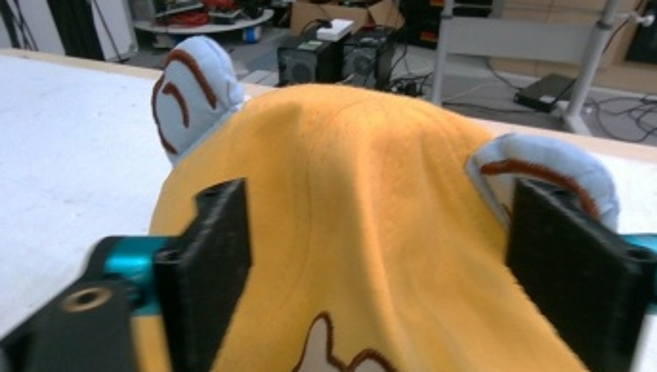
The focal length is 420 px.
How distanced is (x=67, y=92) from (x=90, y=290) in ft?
1.55

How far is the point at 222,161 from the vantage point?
12.2 cm

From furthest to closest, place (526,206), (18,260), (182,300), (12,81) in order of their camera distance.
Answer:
(12,81), (18,260), (526,206), (182,300)

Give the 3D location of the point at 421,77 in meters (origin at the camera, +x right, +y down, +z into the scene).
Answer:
(0.461, -0.541, 2.050)

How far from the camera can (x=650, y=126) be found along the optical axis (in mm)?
1772

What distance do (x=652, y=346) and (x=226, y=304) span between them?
21.8 centimetres

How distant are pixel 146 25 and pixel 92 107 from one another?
2.52 m

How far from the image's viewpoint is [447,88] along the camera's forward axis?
6.602 ft

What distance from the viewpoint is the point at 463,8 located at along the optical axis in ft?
6.73

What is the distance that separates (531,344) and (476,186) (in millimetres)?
43

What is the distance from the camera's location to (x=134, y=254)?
7.4 cm

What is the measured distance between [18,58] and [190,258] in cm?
63.5

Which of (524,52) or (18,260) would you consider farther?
(524,52)

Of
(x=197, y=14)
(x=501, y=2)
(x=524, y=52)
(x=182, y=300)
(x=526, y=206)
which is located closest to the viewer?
(x=182, y=300)

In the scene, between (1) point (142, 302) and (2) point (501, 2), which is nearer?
(1) point (142, 302)

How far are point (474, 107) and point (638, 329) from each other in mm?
1912

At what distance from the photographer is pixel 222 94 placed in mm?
142

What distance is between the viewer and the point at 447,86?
2.03 m

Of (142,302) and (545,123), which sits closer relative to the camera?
(142,302)

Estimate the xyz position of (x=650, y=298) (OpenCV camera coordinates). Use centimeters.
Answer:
(5.1, 1.8, 6.5)

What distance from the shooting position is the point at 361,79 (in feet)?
5.48

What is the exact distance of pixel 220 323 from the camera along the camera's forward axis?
0.08 m

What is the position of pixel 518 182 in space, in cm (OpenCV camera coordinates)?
(4.3, -0.1, 9.3)
